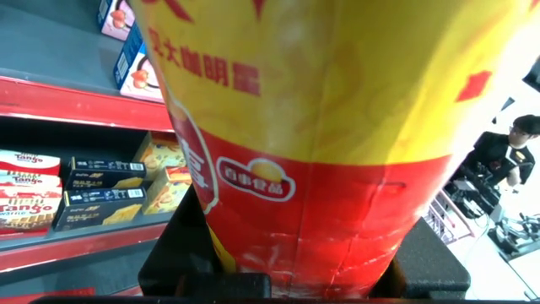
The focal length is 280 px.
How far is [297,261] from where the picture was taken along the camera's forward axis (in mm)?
67

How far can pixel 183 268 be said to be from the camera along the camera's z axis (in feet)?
0.24

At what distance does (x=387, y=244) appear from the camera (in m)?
0.07

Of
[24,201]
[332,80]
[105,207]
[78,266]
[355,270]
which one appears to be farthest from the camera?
[78,266]

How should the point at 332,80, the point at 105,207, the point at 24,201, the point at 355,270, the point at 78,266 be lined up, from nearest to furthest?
the point at 332,80 < the point at 355,270 < the point at 24,201 < the point at 105,207 < the point at 78,266

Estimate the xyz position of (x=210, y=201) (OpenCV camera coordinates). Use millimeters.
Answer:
(-13, 12, 65)

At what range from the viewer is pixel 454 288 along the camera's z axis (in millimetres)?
70

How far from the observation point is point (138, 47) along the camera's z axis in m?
0.31

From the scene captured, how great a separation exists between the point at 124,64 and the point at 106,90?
0.04 metres

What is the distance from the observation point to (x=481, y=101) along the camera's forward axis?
0.139 ft

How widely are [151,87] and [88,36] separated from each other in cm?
12.2

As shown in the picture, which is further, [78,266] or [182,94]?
[78,266]

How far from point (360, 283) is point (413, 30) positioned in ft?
0.22

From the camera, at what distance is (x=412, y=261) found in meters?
0.07

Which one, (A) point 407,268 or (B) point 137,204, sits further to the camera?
(B) point 137,204

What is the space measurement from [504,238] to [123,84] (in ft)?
21.50

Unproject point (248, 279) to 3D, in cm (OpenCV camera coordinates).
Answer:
(-0.4, 3.3, 7.0)

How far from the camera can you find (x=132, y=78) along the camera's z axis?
336 millimetres

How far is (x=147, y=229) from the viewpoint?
0.68m

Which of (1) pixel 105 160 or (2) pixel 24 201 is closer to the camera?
(2) pixel 24 201

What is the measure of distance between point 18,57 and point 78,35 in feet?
0.31

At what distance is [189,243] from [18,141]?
653mm

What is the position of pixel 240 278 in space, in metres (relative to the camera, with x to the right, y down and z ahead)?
(-0.007, 0.032, 0.070)
